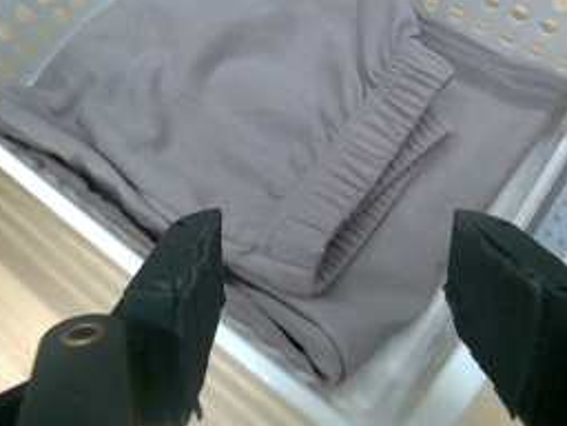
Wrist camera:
From the lens, the spot at pixel (251, 174) is about 0.23 m away.
Looking through the camera, the spot at pixel (227, 229) is about 0.22 m away.
The camera is separated from the spot at pixel (140, 313) by 0.07 m.
The camera's distance to the spot at pixel (264, 418) is greater than its distance to the spot at pixel (472, 254) by 0.12 m.
A string stretched from the spot at pixel (472, 254) to the spot at pixel (490, 29) would measure 0.20 m.
The distance from the camera to the spot at pixel (426, 256) is 0.23 m.
